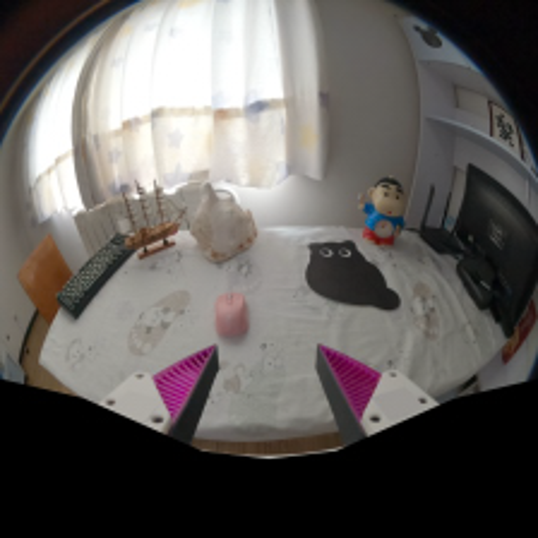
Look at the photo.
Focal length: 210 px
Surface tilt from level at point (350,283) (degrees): 0°
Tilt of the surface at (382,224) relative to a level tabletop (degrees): 89°
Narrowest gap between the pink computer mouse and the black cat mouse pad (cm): 16.3 cm
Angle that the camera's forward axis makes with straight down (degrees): 50°
